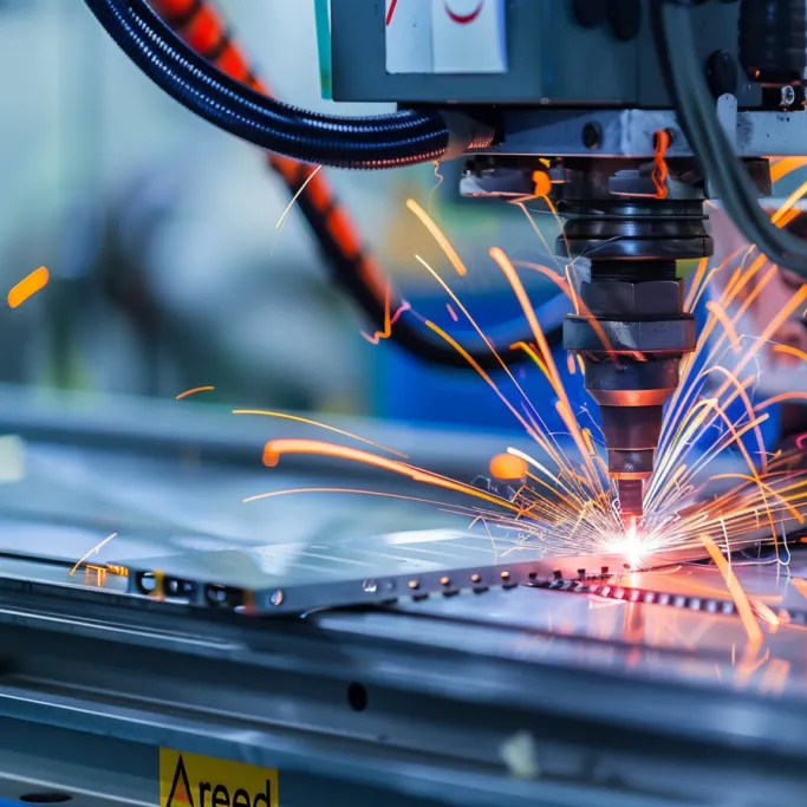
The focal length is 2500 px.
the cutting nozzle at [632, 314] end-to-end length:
0.21 m
